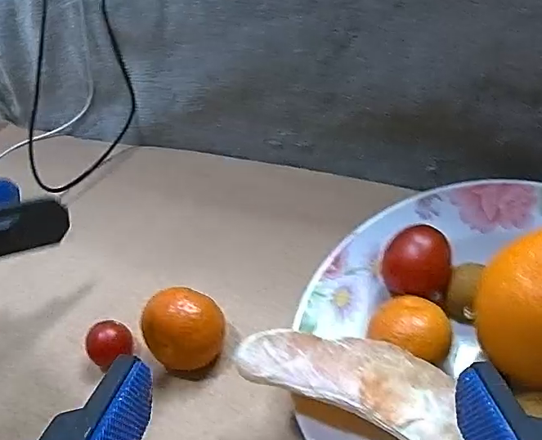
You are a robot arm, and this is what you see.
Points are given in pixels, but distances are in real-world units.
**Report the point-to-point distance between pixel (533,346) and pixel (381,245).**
Measured point to point, pixel (533,346) and pixel (381,245) are 9.6 cm apart.

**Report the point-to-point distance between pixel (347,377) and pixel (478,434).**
Measured point to point, pixel (347,377) and pixel (478,434) are 7.2 cm apart.

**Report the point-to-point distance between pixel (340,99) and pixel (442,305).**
Measured point to point, pixel (340,99) and pixel (442,305) are 13.2 cm apart.

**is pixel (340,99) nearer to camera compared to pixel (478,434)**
No.

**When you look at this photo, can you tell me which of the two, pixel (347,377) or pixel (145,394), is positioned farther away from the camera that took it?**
Comparing pixel (347,377) with pixel (145,394), the object at greater depth is pixel (347,377).

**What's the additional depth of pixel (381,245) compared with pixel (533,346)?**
The difference in camera distance, pixel (381,245) minus pixel (533,346), is 8.2 cm.

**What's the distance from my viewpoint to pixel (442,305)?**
The z-distance from the camera to pixel (442,305) is 21.6 cm.

